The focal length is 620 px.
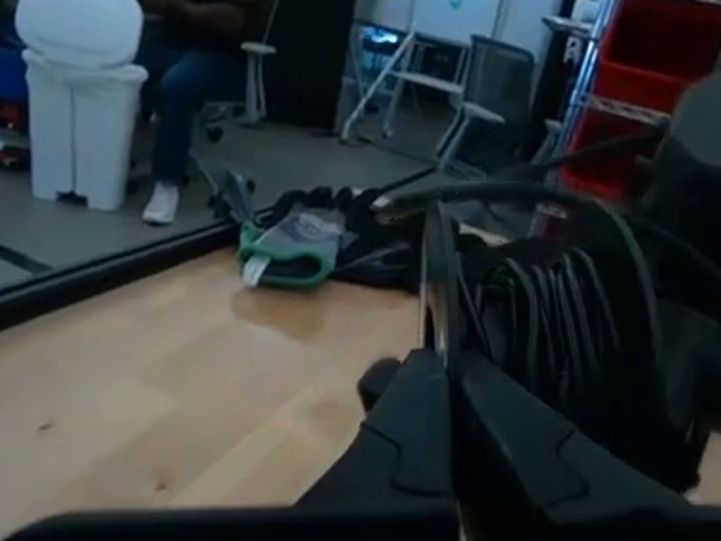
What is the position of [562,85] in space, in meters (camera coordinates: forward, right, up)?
(3.170, 1.050, 0.959)

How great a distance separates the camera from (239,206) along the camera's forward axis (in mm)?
604

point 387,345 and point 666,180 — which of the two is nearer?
point 666,180

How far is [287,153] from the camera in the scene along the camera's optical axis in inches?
158.91

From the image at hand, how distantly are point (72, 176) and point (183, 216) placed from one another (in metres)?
0.486

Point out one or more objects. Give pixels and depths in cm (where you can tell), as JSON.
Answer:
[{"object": "wire", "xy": [556, 328]}, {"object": "seated person", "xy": [193, 6], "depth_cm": 269.5}]

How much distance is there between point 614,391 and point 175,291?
1.332 feet

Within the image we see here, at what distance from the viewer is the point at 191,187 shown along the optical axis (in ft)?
10.466

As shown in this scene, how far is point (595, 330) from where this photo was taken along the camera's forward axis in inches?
4.93

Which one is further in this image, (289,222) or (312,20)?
(312,20)

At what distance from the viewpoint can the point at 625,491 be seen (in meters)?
0.059

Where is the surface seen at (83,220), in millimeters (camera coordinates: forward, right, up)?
(2626, -1136, 206)

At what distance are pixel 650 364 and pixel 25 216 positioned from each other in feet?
9.223

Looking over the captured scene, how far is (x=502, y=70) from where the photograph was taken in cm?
325.1

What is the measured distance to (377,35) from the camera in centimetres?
487.7

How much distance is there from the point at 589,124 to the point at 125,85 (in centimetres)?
183.1

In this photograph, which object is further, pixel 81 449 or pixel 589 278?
pixel 81 449

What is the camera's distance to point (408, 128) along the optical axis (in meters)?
5.022
